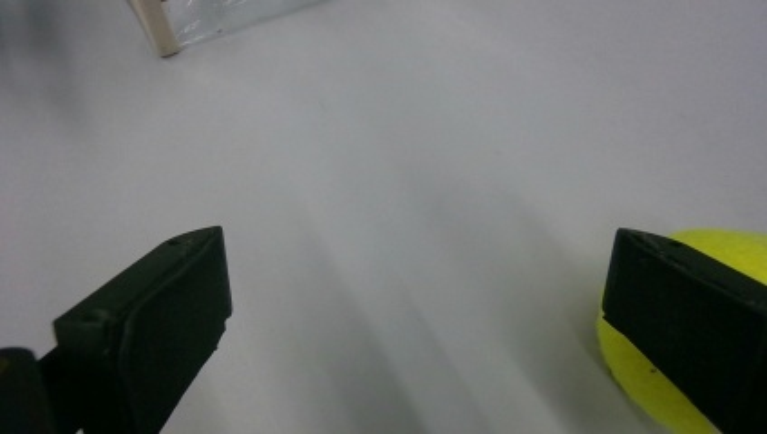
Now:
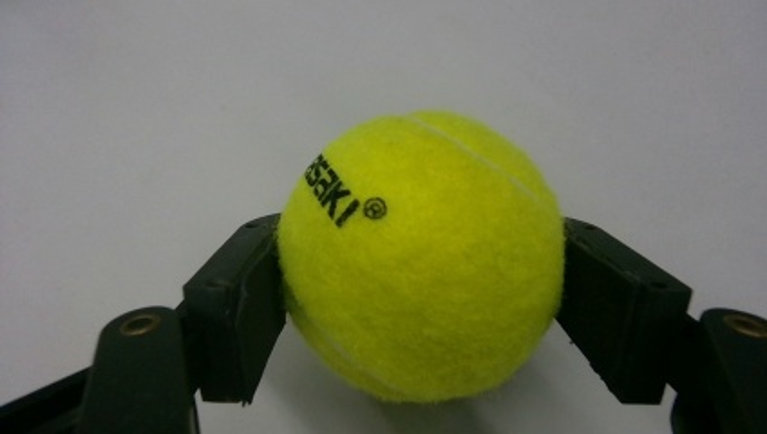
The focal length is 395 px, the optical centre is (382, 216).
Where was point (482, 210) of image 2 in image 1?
out of view
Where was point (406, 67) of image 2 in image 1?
[651, 155]
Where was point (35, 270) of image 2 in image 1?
[359, 251]
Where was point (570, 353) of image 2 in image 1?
out of view
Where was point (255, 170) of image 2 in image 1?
[527, 215]
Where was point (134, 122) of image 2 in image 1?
[428, 148]
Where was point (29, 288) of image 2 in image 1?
[356, 265]
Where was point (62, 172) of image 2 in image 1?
[374, 177]
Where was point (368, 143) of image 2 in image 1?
[756, 259]
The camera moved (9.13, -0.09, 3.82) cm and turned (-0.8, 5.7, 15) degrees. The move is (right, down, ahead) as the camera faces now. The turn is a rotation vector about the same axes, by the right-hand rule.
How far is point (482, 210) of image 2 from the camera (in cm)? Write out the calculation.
Match in image 1: out of view, so can't triangulate
Depth ≈ 5.8 cm
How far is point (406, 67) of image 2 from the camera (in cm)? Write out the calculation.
Match in image 1: (651, 155)
Lens distortion: small
With the camera's turn undone = (651, 155) rotated by (0.8, -5.7, -15) degrees = (574, 94)
Disparity in x = 574 - 406 = 168 px
Pixels from centre = 574 - 382 = 192 px
Depth = (focal length · move right - pixels from centre · move ahead) / disparity = (395 · 9.13 - 192 · 3.82) / 168 = (3606.35 - 733.44) / 168 = 2872.91 / 168 = 17.1 cm
